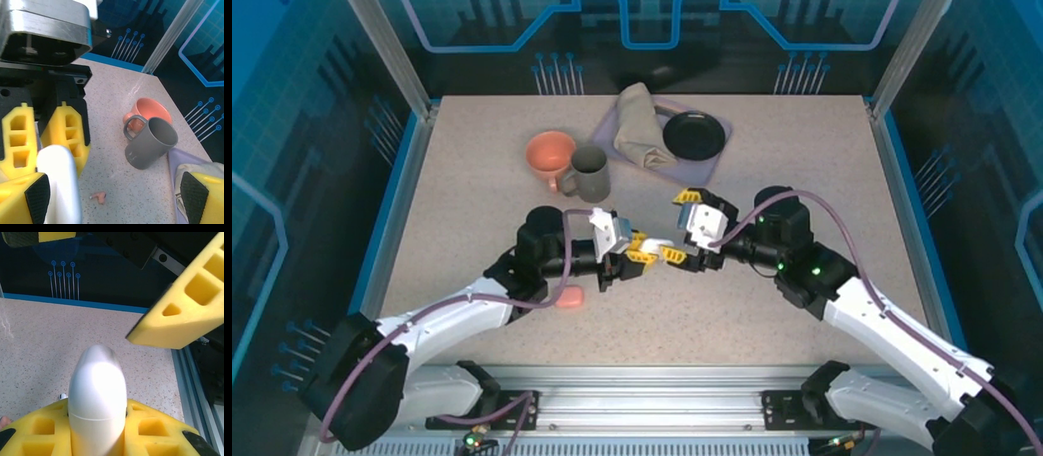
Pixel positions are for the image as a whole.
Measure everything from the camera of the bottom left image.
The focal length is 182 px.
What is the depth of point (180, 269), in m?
0.129
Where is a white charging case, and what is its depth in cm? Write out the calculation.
Position in the image: (97, 390)
Opposite edges: (68, 400), (126, 400)
Span in the image = 126 - 68 = 58 px
True span ≈ 2.0 cm
Distance from the camera = focal length · true span / span in the image = 182 · 2.0 / 58 = 6.3 cm
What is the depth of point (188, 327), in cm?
7.1
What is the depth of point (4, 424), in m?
0.289
